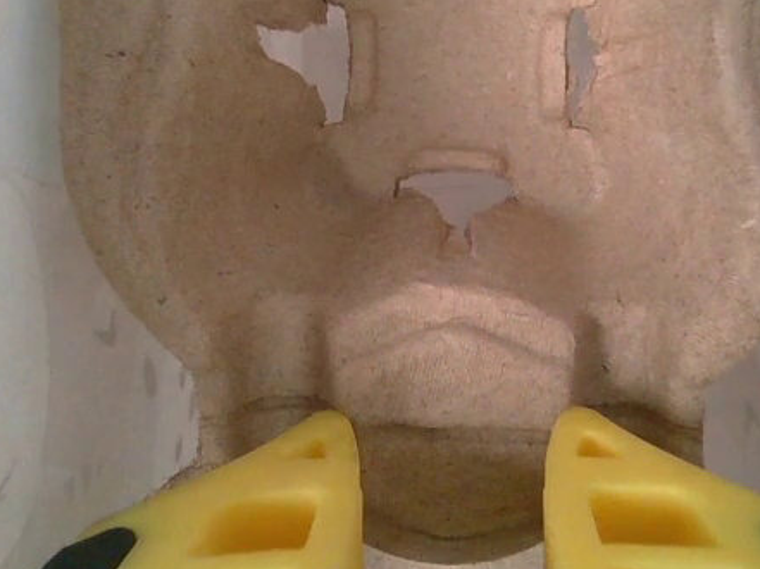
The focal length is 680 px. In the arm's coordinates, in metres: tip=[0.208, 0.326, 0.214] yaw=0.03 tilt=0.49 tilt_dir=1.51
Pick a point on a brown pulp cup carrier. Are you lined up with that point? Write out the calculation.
Brown pulp cup carrier: at (450, 121)
Going straight down, the gripper lands at: (454, 453)
Offset right in the picture ≈ 0.001 m
Offset up in the picture ≈ 0.049 m
Picture right, in the arm's axes = (cos(yaw), sin(yaw)) = (cos(0.03), sin(0.03)) = (1.000, 0.030)
Picture up, in the arm's axes = (-sin(yaw), cos(yaw)) = (-0.030, 1.000)
Move = offset right × picture right + offset up × picture up = 0.001 × (1.000, 0.030) + 0.049 × (-0.030, 1.000) = (0.000, 0.049) m
New position = tip + move = (0.208, 0.326) + (0.000, 0.049) = (0.208, 0.375) m
Length of the move = √(0.000² + 0.049²) = 0.049 m
Lined up (within 0.02 m)? 0.049 ≥ 0.02, so no
